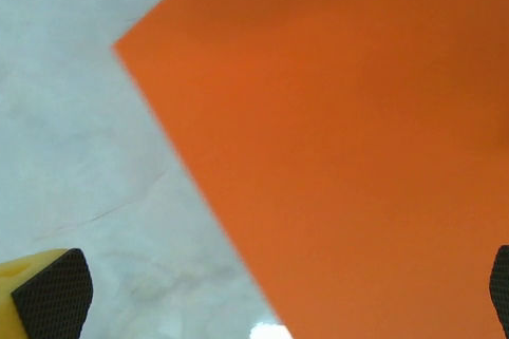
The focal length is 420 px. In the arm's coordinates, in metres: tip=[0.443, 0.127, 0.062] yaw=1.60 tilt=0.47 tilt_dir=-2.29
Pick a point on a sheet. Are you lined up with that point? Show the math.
Sheet: pixel (404, 121)
Spot straight below the gripper: (340, 196)
Error right in the image ≈ 0.021 m
Error up in the image ≈ 0.026 m
Image right, in the arm's axes = (cos(yaw), sin(yaw)) = (cos(1.60), sin(1.60)) = (-0.029, 1.000)
Image up, in the arm's axes = (-sin(yaw), cos(yaw)) = (-1.000, -0.029)
Move = error right × image right + error up × image up = 0.021 × (-0.029, 1.000) + 0.026 × (-1.000, -0.029) = (-0.027, 0.020) m
Target = tip + move = (0.443, 0.127) + (-0.027, 0.020) = (0.416, 0.147) m
Length of the move = √((-0.027)² + 0.020²) = 0.034 m
Lined up (within 0.02 m)? 0.034 ≥ 0.02, so no
